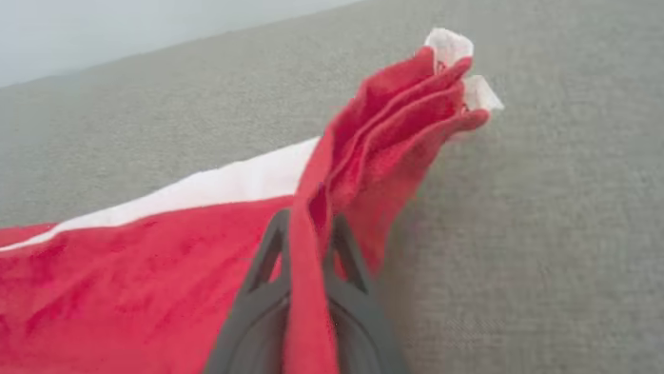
camera depth of the spot at x=2, y=75 - 58.2 centimeters
the spot at x=2, y=75 → the spot at x=124, y=4 length - 21.7 centimeters
the spot at x=572, y=254 camera depth - 14.3 centimeters
camera depth of the spot at x=87, y=49 - 54.3 centimeters
the spot at x=626, y=151 z-depth - 16.2 centimeters
